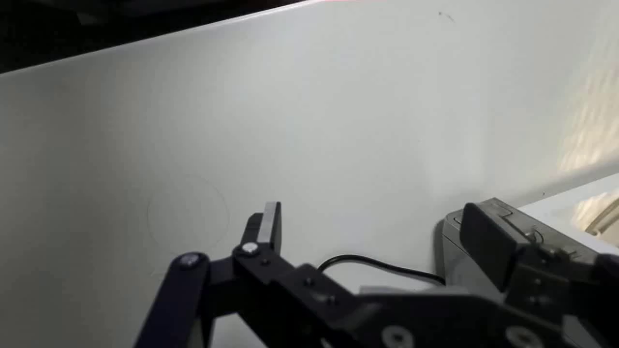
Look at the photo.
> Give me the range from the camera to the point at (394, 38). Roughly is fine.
Around 13 inches.
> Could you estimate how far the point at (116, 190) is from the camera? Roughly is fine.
Approximately 13 inches.
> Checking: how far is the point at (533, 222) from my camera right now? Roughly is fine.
About 14 inches.
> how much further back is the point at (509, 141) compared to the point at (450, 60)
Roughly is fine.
It's 2 inches farther away.
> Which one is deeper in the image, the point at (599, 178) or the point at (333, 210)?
The point at (599, 178), it's more distant.
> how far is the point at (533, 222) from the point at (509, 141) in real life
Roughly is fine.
4 inches or so.
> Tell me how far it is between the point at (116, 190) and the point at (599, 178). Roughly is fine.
The distance is about 25 inches.
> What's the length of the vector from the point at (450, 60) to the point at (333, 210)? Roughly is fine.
~8 inches
